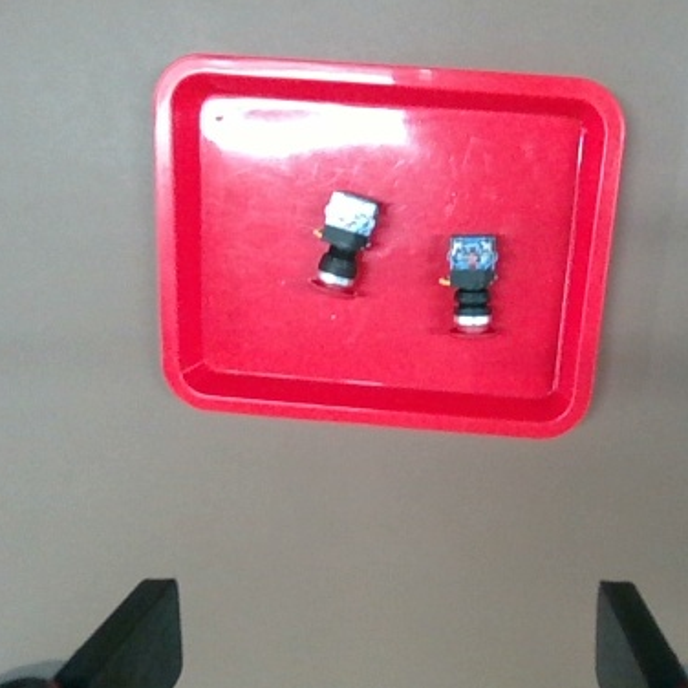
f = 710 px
Find the true width of the red tray near x=462, y=152. Answer in inches. Digits only. 13.2
